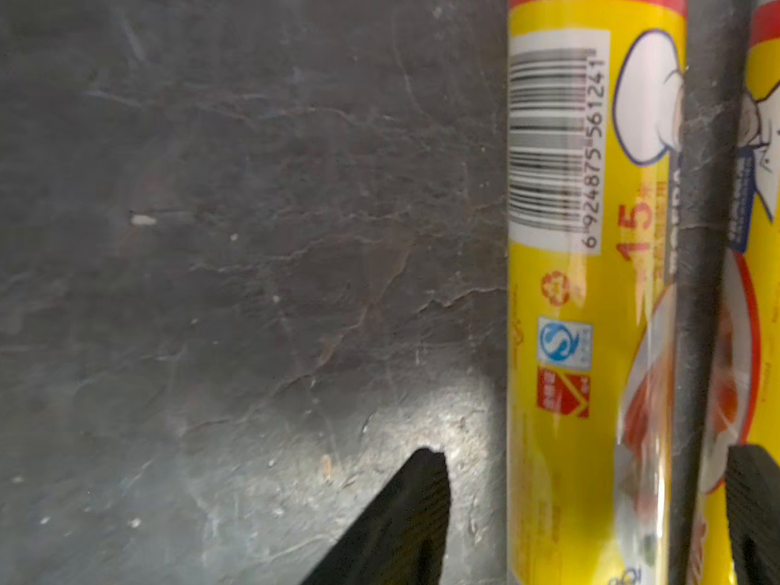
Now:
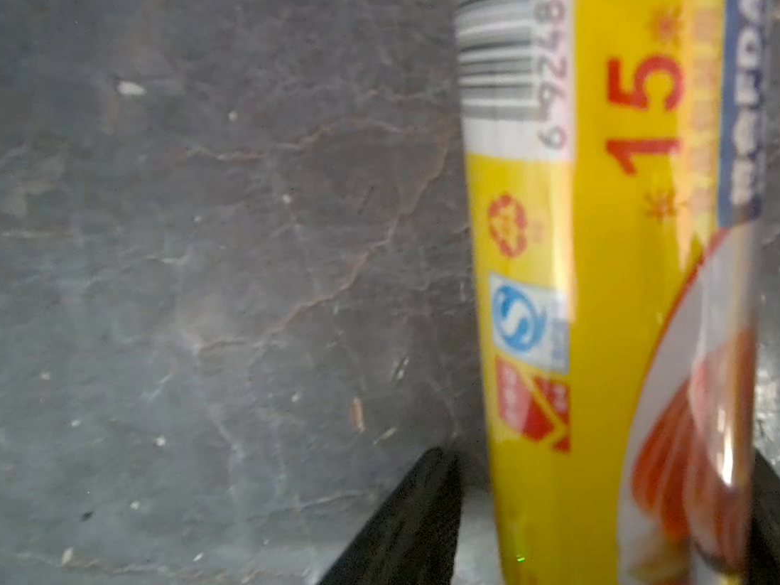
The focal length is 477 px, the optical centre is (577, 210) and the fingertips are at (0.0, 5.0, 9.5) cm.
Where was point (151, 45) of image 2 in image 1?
[166, 186]
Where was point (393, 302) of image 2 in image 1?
[362, 371]
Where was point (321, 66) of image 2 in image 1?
[312, 198]
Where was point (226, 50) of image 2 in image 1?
[233, 188]
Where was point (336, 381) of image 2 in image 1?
[309, 442]
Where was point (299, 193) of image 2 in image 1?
[287, 293]
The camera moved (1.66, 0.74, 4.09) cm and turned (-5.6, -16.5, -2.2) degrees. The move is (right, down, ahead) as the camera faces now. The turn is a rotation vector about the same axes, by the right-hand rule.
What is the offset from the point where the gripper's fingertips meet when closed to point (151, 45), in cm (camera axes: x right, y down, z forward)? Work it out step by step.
In image 1: (166, 186)
Lens distortion: small
Without the rotation = (166, 186) rotated by (5.6, 16.5, 2.2) degrees = (361, 136)
Parallax in x = 361 − 151 = 210 px
Pixels from centre = 361 − 577 = -216 px
Depth = (focal length × move right − pixels from centre × move ahead) / parallax = (477 × 1.66 − (-216) × 4.09) / 210 = (791.82 − (-883.44)) / 210 = 1675.26 / 210 = 8.0 cm
Right of the camera ≈ -7.2 cm
Down from the camera ≈ -2.6 cm
From the fingertips = (right, down, depth) − fingertips = (-7.2, -2.6, 8.0) − (0.0, 5.0, 9.5) = (-7.2, -7.6, -1.5) cm
If I closed now, would that point be between the fingertips? no
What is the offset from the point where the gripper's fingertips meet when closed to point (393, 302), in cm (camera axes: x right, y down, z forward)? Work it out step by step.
In image 1: (362, 371)
Lens distortion: small
Without the rotation = (362, 371) rotated by (5.6, 16.5, 2.2) degrees = (511, 305)
Parallax in x = 511 − 393 = 118 px
Pixels from centre = 511 − 577 = -66 px
Depth = (focal length × move right − pixels from centre × move ahead) / parallax = (477 × 1.66 − (-66) × 4.09) / 118 = (791.82 − (-269.94)) / 118 = 1061.76 / 118 = 9.0 cm
Right of the camera = (x − centre x) × depth / focal length = (393 − 577) × 9.0 / 477 = -3.5 cm
Down from the camera = (y − centre y) × depth / focal length = (302 − 210) × 9.0 / 477 = 1.7 cm
From the fingertips = (right, down, depth) − fingertips = (-3.5, 1.7, 9.0) − (0.0, 5.0, 9.5) = (-3.5, -3.3, -0.5) cm
If I closed now, would that point be between the fingertips? no
